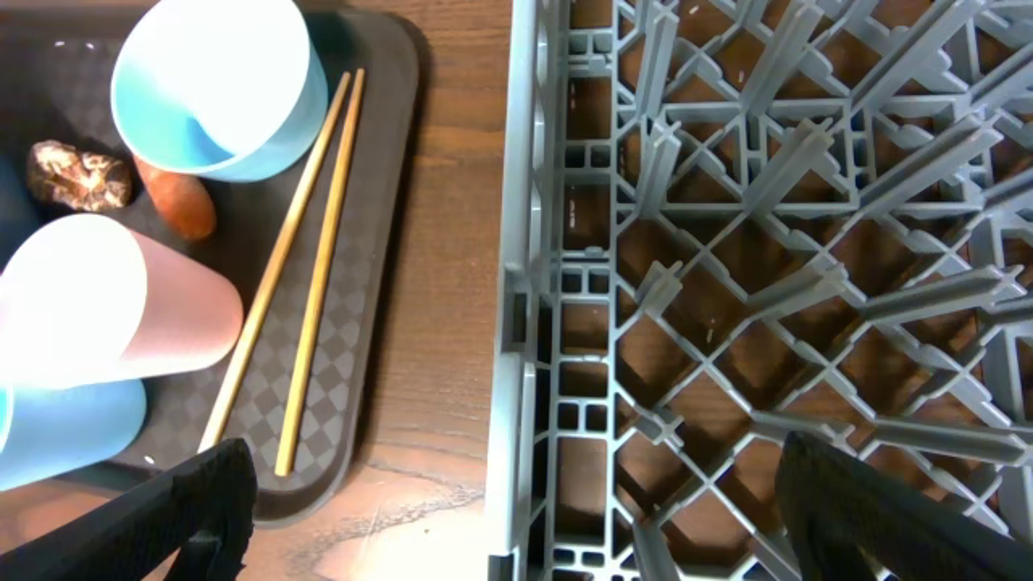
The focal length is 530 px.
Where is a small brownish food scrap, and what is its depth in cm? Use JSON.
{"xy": [76, 178], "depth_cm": 31.9}
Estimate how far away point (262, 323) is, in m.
0.301
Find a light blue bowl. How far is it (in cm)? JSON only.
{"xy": [220, 79], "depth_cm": 32.4}
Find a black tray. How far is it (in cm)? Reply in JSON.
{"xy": [58, 42], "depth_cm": 36.7}
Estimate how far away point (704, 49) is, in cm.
27.5
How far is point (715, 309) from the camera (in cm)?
26.5
